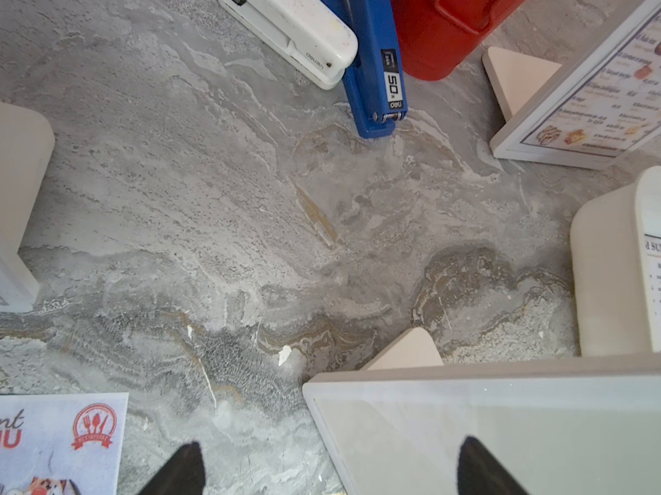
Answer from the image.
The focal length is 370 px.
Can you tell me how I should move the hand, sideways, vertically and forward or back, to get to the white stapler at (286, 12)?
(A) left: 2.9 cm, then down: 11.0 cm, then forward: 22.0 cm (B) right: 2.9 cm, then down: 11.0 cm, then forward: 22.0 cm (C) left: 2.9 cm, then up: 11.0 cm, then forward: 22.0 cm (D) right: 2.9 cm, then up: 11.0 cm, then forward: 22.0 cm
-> C
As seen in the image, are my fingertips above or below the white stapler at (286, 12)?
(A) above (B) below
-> B
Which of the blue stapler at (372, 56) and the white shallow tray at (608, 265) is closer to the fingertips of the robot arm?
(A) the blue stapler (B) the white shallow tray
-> A
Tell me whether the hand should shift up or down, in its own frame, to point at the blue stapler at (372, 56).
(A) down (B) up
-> B
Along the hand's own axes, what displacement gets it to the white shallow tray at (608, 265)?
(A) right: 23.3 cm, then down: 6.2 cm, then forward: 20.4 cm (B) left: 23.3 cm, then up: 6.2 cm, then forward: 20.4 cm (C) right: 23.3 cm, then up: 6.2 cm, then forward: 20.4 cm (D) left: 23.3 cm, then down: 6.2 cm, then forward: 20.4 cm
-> A
